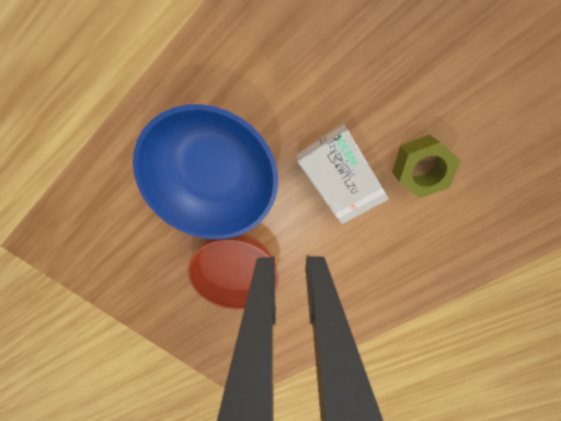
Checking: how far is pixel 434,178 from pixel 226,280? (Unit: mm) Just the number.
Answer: 174
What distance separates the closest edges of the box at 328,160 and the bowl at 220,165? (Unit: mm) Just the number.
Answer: 15
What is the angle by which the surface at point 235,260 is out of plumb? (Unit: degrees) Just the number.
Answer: 90
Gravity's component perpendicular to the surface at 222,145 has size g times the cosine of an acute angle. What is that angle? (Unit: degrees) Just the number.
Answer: 0
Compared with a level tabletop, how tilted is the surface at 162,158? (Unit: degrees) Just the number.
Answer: 45
